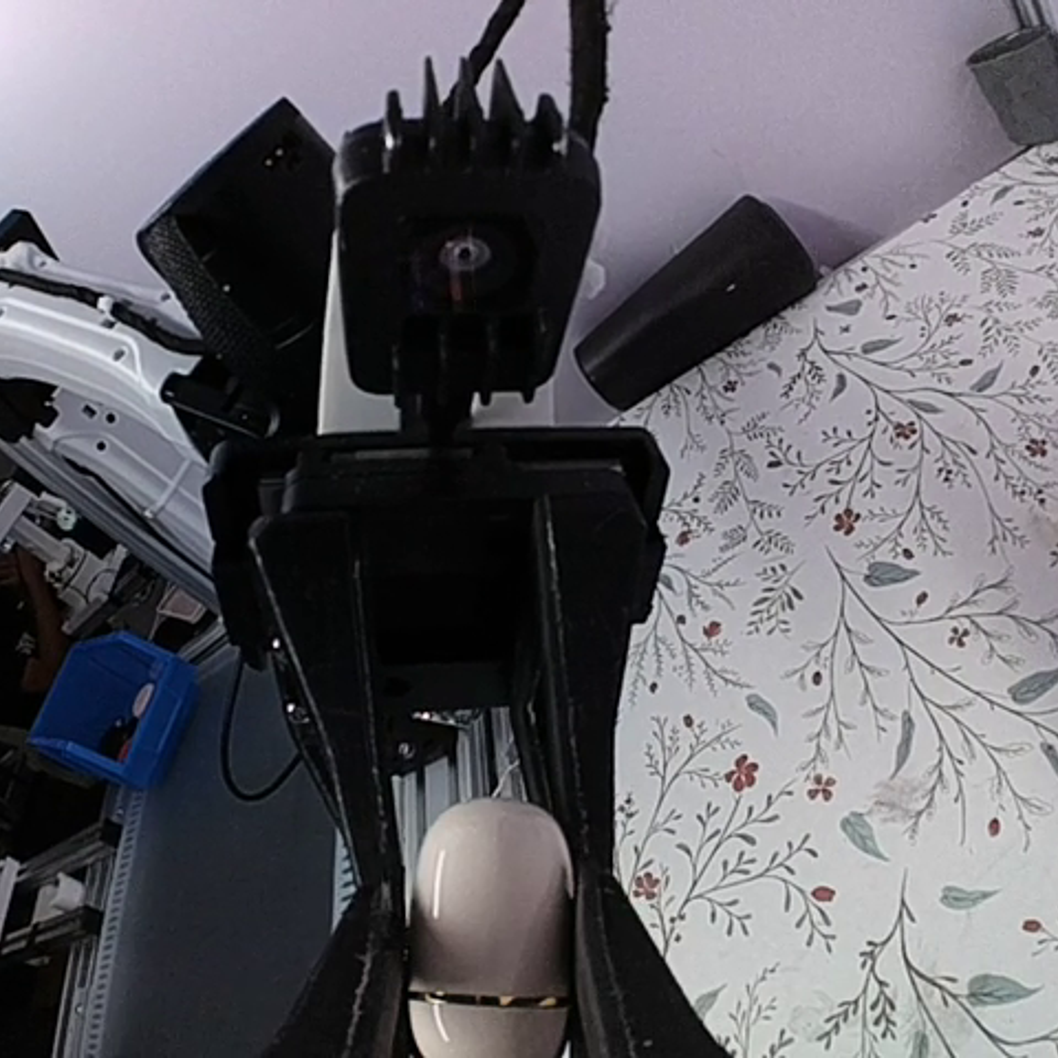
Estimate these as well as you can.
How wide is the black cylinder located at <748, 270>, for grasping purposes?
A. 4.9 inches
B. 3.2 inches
B
